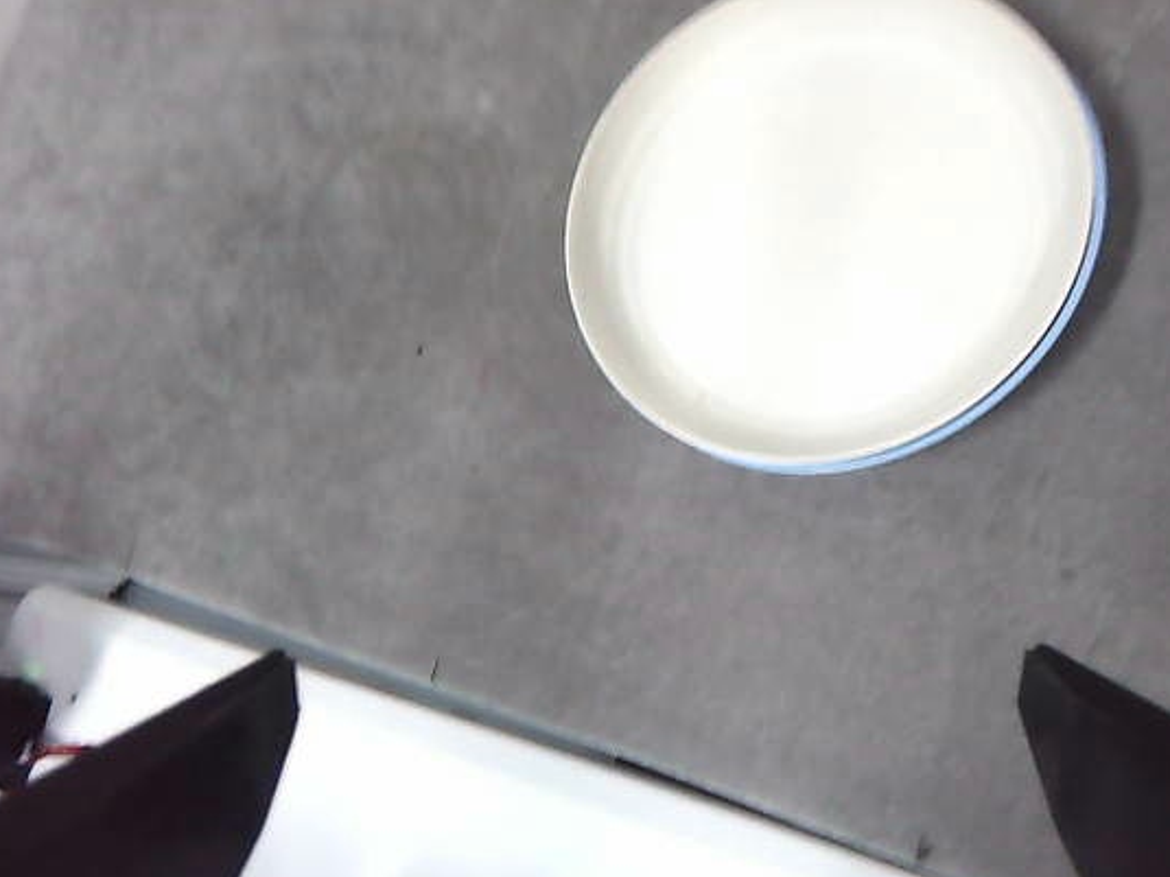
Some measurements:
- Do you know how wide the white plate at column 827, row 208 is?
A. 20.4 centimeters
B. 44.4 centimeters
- A. 20.4 centimeters
